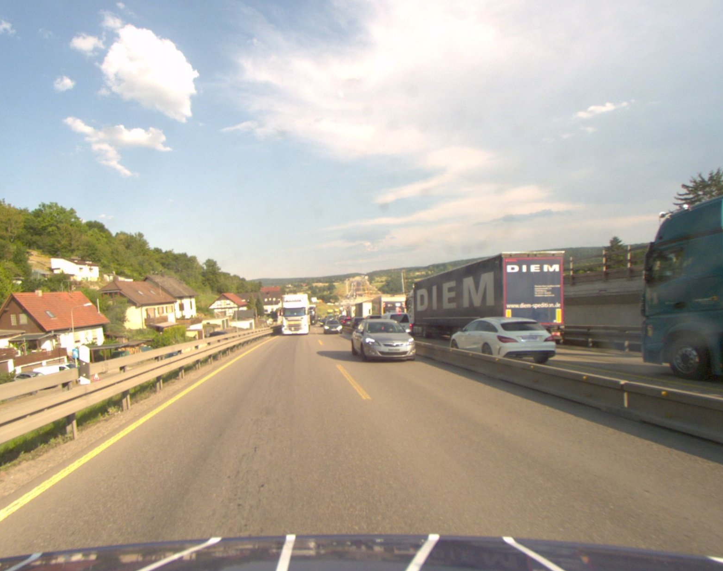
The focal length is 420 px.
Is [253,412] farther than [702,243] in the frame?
No

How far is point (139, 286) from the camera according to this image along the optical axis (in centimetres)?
6380

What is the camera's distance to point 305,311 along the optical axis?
4274cm

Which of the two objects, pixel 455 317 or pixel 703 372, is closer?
pixel 703 372

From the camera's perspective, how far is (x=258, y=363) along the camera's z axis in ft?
49.7

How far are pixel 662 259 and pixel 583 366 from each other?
3.90 metres

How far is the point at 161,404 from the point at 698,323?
11.2 m

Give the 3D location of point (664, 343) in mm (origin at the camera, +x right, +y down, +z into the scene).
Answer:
(6712, 1393, 10878)

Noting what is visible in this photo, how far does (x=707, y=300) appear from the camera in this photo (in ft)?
32.6

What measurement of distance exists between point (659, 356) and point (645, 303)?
1295mm

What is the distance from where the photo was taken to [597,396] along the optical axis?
717cm

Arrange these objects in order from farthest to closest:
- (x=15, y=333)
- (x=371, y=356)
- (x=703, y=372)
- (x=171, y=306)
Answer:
(x=171, y=306) → (x=15, y=333) → (x=371, y=356) → (x=703, y=372)

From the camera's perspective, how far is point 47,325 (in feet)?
137

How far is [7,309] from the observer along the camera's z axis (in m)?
42.1

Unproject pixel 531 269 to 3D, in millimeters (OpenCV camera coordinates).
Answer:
(6700, -584, 18894)

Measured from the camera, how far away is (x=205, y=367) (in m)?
14.0

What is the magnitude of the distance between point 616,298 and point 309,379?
66.5 feet

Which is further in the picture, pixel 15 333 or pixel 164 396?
pixel 15 333

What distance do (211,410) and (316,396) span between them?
2248 millimetres

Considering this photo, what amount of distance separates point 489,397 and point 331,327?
110 feet

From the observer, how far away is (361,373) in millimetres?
12150

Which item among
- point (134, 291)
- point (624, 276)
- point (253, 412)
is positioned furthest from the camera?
point (134, 291)

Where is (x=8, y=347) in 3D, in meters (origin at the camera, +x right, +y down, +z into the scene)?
(-38.81, 6.57, 40.16)
